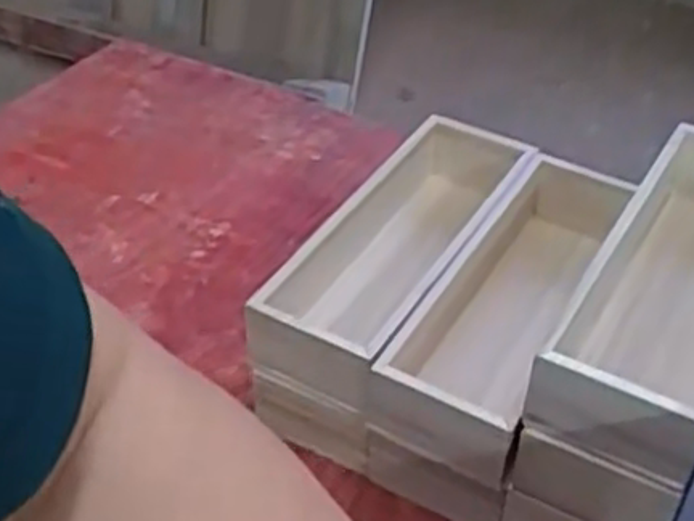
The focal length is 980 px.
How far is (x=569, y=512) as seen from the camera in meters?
0.626

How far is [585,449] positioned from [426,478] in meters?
0.142

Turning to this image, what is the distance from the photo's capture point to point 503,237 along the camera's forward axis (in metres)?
0.778

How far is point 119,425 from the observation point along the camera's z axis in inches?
11.00

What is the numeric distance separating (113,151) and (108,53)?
184mm

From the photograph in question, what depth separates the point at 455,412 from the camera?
0.611 metres

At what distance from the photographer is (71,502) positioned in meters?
0.273

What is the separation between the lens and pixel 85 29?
190.6 centimetres

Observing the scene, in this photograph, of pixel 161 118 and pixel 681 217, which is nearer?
pixel 681 217

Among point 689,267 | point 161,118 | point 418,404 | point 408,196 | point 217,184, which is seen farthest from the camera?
point 161,118

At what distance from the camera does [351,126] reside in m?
1.060

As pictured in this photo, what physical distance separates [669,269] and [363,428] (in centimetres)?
25.5

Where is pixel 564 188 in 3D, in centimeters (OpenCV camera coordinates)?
(18.1, -5.9, 80.7)

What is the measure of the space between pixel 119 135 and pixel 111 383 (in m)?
0.802

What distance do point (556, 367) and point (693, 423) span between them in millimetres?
80

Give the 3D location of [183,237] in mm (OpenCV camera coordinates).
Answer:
(-154, -22, 932)

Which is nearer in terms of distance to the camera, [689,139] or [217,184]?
[689,139]

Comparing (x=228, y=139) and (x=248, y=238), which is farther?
(x=228, y=139)

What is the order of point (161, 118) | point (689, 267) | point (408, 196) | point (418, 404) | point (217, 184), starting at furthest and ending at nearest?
point (161, 118)
point (217, 184)
point (408, 196)
point (689, 267)
point (418, 404)

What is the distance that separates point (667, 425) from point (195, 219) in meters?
0.529

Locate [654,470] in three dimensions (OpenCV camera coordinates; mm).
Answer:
(176, 120, 555)

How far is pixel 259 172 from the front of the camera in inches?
39.46

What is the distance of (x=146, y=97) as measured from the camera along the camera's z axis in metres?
1.133
